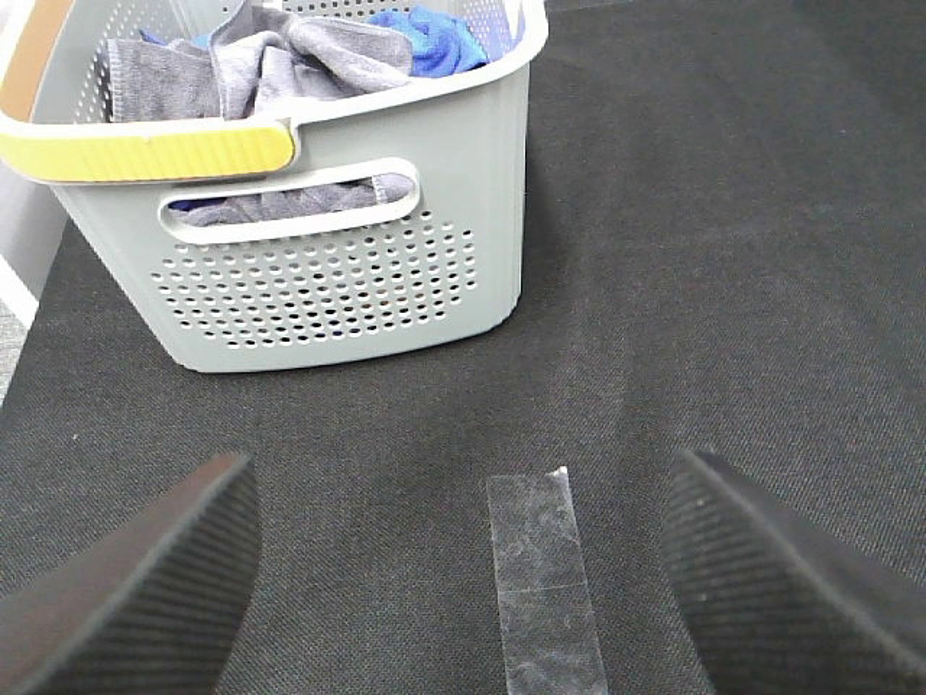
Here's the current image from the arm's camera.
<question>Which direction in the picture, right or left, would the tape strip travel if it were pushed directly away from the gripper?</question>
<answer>right</answer>
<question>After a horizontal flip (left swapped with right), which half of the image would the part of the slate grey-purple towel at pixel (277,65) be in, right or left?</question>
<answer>right</answer>
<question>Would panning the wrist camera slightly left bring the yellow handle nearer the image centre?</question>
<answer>yes</answer>
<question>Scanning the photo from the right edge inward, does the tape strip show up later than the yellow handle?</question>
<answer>no</answer>
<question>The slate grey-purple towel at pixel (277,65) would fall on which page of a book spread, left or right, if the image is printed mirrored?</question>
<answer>right</answer>
